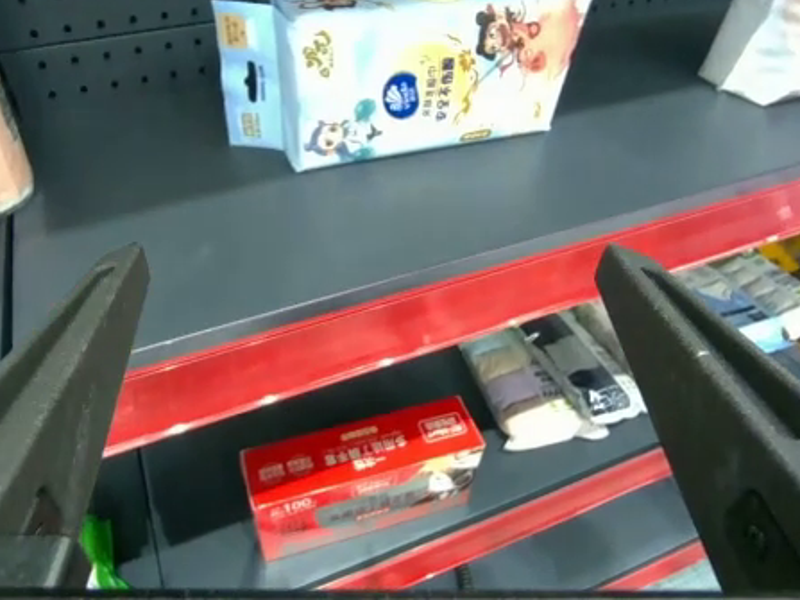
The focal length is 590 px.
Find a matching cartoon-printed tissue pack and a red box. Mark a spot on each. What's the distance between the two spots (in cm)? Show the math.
Matching cartoon-printed tissue pack: at (382, 65), depth ≈ 37.3 cm
Red box: at (362, 475), depth ≈ 56.7 cm
Offset across the image ≈ 32.1 cm
Depth offset = 56.7 - 37.3 = 19.4 cm
Straight-line distance = sqrt(offset across the image^2 + depth offset^2) = sqrt(32.1^2 + 19.4^2) = 37.5 cm
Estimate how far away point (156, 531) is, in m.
0.668
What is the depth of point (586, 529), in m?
1.029
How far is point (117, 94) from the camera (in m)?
0.506
